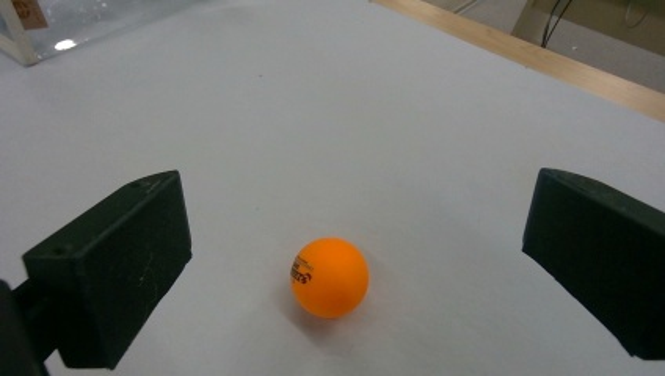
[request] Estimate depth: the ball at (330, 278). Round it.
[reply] 16cm.
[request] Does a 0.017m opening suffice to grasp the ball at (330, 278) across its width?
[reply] Nope.
